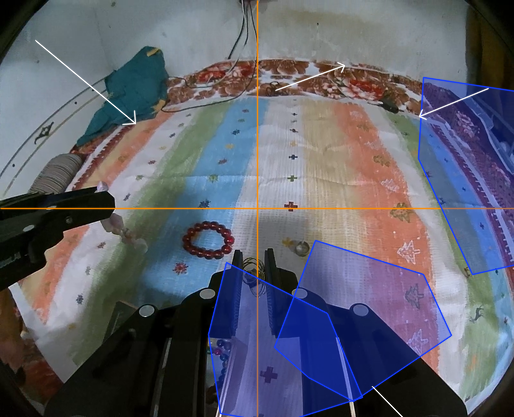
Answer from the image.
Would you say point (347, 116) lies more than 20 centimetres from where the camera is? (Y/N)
Y.
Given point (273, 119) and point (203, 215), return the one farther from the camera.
My answer is point (273, 119).
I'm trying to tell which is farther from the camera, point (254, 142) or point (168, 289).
It's point (254, 142).
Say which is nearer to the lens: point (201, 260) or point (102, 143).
Point (201, 260) is closest.
